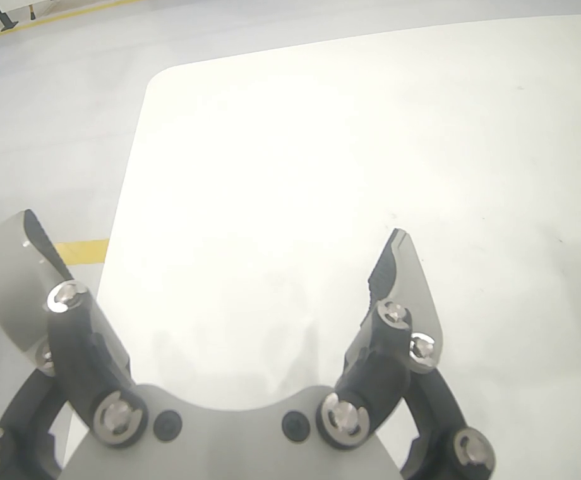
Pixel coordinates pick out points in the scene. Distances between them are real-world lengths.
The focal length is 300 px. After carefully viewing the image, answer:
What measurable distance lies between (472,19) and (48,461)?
7.953ft

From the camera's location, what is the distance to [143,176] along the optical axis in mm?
354

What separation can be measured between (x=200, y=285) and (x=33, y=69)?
2680 millimetres

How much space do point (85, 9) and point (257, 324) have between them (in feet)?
11.671

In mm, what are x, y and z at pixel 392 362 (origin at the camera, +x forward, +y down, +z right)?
(78, 29, 24)

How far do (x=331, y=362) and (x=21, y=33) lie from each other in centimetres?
376.1

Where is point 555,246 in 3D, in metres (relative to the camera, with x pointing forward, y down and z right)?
(0.304, 0.006, 0.239)

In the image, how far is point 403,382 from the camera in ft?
0.251

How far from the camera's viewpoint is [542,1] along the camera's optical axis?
1.853 metres

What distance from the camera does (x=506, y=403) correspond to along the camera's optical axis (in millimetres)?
241

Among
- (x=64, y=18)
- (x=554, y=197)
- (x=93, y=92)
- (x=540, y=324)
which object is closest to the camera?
(x=540, y=324)

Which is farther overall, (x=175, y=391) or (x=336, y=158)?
(x=336, y=158)

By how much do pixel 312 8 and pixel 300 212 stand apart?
224.5cm

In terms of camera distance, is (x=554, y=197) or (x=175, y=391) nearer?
(x=175, y=391)

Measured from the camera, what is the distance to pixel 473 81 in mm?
425

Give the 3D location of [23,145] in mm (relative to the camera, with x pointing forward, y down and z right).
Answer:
(1372, -513, -1458)

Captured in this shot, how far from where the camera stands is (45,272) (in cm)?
7.1

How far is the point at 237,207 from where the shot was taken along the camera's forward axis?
329mm

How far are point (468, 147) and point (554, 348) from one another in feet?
0.706

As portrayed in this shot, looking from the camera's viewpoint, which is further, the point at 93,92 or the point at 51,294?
the point at 93,92

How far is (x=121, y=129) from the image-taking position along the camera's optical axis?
1.400 m

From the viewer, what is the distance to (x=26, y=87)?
1.682 m

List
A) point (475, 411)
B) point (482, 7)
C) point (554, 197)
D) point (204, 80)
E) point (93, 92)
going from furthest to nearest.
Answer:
point (482, 7) → point (93, 92) → point (204, 80) → point (554, 197) → point (475, 411)
